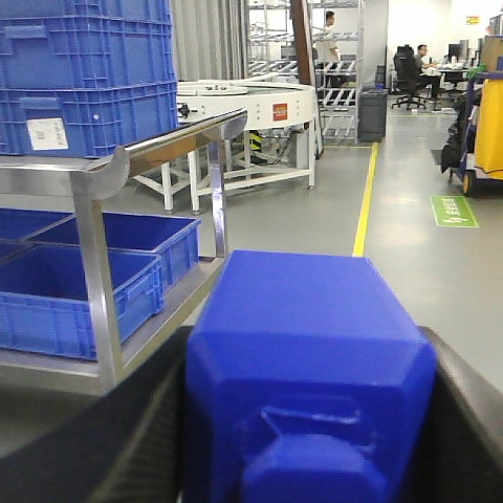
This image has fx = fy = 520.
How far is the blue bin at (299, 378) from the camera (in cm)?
9.1
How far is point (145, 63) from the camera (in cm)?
136.7
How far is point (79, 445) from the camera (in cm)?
7.1
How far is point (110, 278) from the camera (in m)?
1.16
